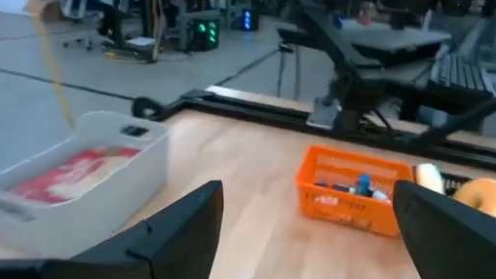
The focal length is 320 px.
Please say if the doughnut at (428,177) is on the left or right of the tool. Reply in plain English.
In this image, the doughnut at (428,177) sits on the gripper's right.

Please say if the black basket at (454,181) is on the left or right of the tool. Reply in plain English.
In this image, the black basket at (454,181) sits on the gripper's right.

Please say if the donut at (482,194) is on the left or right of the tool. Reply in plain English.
In this image, the donut at (482,194) sits on the gripper's right.

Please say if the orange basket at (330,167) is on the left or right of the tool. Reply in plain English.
In this image, the orange basket at (330,167) sits on the gripper's right.

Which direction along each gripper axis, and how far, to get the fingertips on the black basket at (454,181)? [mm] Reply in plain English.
Measured from the fingertips in gripper coordinates, the black basket at (454,181) lies 243 mm right, 162 mm down and 308 mm forward.

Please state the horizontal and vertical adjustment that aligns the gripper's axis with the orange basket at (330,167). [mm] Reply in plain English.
The in-plane displacement from the gripper axis to the orange basket at (330,167) amounts to 69 mm right and 156 mm down.

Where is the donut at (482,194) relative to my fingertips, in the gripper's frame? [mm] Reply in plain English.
In the end effector's own frame, reaching the donut at (482,194) takes a move of 248 mm right, 150 mm down and 251 mm forward.

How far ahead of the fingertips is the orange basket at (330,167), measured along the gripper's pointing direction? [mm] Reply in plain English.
Along the tool axis, the orange basket at (330,167) sits beyond the tool tip by 345 mm.

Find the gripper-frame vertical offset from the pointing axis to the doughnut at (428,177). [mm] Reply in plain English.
The up/down offset of the doughnut at (428,177) from the tool axis, in the end effector's frame, is 128 mm down.

